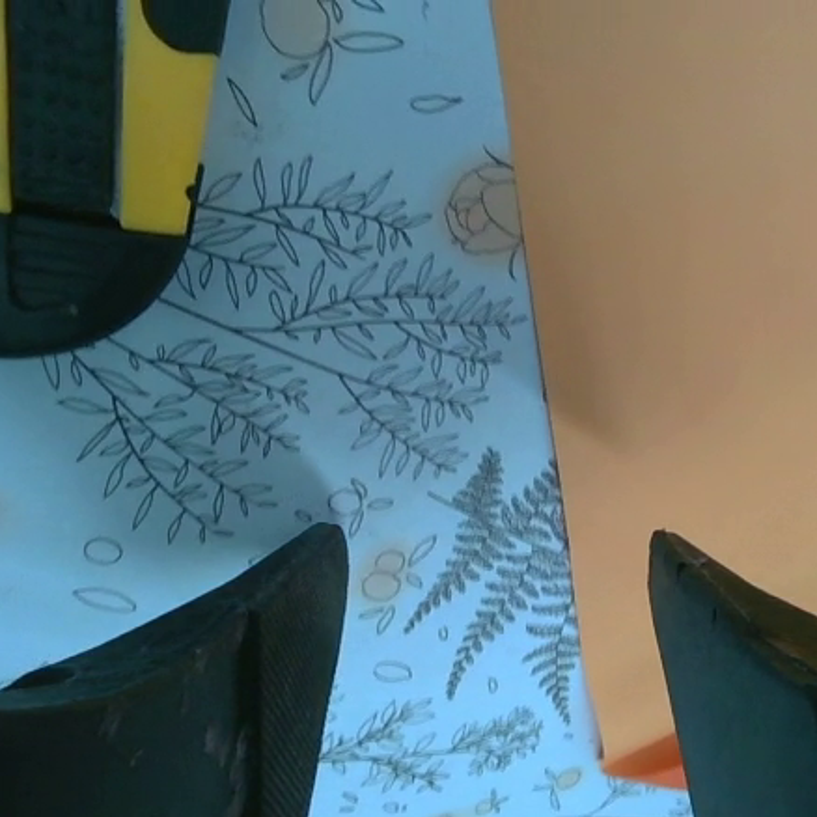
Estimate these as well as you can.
To bring the paper at (808, 222) to the yellow-and-black utility knife at (55, 112), should the robot move it toward the left or the right side of the image?
[A] left
[B] right
A
depth relative to the camera, the yellow-and-black utility knife at (55, 112) vs the paper at (808, 222): farther or closer?
[A] closer
[B] farther
A
